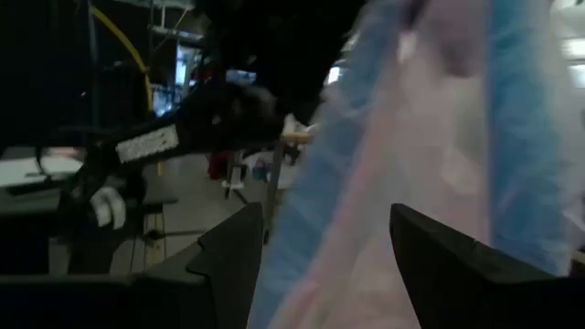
Between the surface at <214, 268> and the surface at <443, 247>, the distance is 54 mm.
Along the camera's viewing axis, the surface at <433, 302> is 75 mm out.
The estimated depth of the surface at <101, 190> from the camera is 345 mm.
The surface at <173, 304> is at a depth of 46 mm.
